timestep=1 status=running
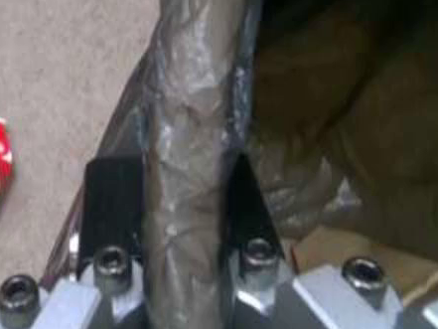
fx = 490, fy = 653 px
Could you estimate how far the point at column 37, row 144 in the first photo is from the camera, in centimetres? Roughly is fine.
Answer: 52 cm.
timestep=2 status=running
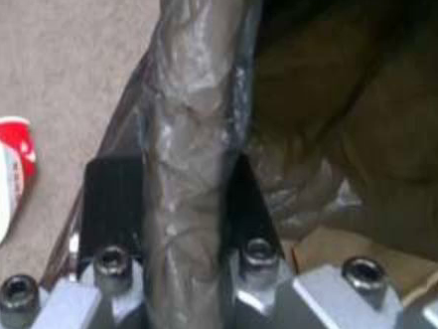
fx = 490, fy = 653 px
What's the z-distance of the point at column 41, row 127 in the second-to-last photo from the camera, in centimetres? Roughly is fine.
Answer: It's about 53 cm away.
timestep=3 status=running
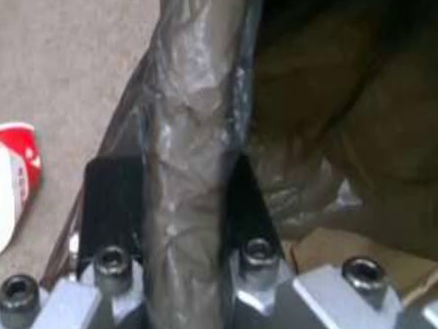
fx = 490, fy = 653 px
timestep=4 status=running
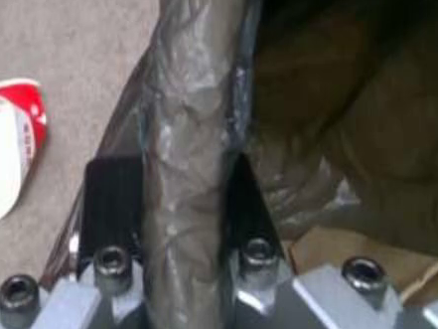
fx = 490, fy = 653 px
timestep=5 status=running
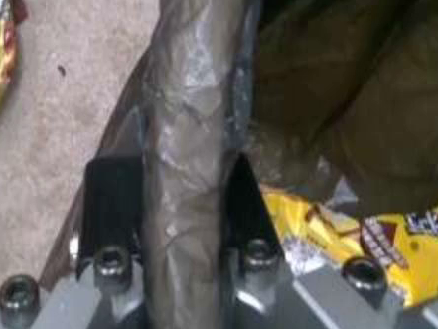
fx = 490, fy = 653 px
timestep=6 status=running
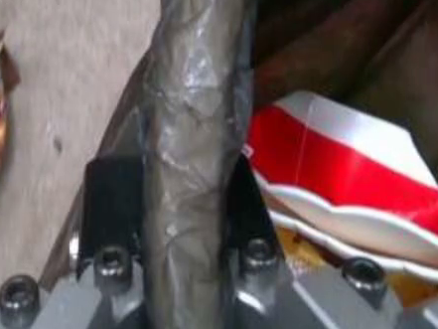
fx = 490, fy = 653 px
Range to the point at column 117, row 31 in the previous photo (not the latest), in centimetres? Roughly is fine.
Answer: That's 55 cm.
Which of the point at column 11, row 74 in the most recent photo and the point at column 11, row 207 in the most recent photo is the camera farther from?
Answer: The point at column 11, row 74 in the most recent photo is the more distant one.
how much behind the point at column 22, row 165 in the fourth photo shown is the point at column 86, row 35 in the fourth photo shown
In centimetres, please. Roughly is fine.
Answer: The gap is 13 cm.
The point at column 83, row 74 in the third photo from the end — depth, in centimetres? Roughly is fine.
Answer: It's roughly 54 cm from the lens.
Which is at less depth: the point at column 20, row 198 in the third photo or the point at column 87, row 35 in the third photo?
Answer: The nearer one is the point at column 20, row 198 in the third photo.
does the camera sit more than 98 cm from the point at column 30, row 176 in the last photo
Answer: no
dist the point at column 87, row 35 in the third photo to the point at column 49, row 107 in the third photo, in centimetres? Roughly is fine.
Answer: Close to 12 cm.
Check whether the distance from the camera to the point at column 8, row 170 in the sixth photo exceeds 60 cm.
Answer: no
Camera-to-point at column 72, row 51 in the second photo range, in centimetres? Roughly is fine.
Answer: It's roughly 62 cm from the lens.
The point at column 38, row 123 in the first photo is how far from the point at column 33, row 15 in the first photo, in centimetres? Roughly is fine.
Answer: approx 15 cm
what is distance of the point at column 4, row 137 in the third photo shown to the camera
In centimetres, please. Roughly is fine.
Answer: Maybe 50 cm.
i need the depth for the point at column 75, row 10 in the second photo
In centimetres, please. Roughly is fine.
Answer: 66 cm from the camera.
